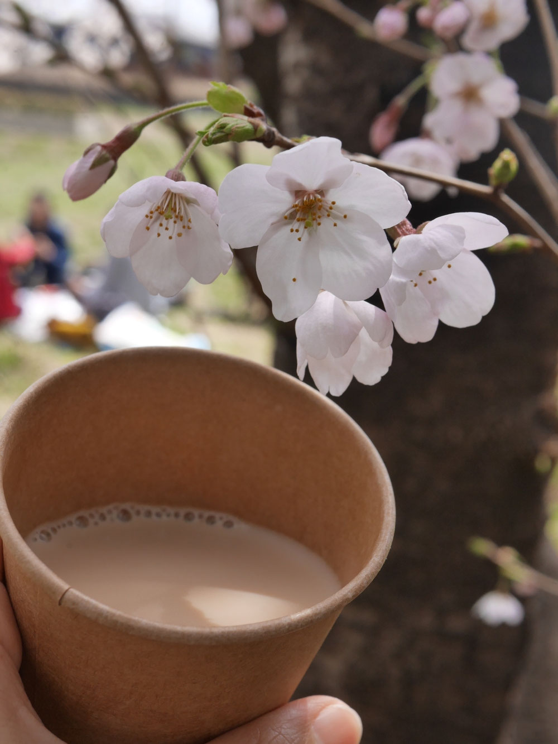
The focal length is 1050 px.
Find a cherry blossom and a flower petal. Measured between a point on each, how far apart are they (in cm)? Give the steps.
Cherry blossom: at (312, 223), depth ≈ 19.4 cm
Flower petal: at (289, 270), depth ≈ 19.1 cm
Difference across the image ≈ 1.0 cm
Depth difference = 19.4 − 19.1 = 0.3 cm
Distance = √(difference across the image² + depth difference²) = √(1.0² + 0.3²) = 1.0 cm
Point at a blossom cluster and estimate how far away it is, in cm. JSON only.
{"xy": [313, 253], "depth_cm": 19.2}
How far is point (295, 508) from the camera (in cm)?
26.1
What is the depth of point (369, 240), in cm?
18.9
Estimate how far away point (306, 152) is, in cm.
18.2
